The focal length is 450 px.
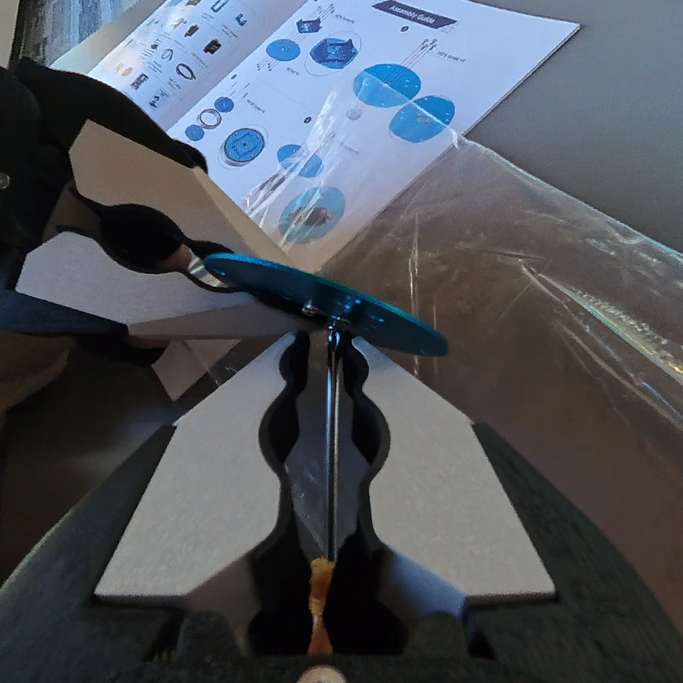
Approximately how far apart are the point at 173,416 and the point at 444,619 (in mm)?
194

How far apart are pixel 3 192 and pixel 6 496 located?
0.571 ft

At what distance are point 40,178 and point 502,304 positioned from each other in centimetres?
17.7

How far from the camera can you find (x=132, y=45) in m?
0.427

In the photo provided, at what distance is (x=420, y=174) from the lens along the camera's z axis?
24.3cm

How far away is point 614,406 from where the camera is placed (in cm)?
15.6

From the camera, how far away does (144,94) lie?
374 mm

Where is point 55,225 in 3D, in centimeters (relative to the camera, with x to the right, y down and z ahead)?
(-10.5, -4.1, 16.7)

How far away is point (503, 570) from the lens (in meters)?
0.064

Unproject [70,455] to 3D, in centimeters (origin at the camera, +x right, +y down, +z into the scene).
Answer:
(-14.7, 6.3, 23.5)

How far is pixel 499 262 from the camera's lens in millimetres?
201

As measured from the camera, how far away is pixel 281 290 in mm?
133

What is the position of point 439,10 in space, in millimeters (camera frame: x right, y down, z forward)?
(61, -203, 305)

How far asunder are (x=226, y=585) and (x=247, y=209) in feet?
0.807

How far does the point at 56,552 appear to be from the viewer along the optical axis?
0.065 metres

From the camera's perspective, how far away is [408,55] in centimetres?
29.6
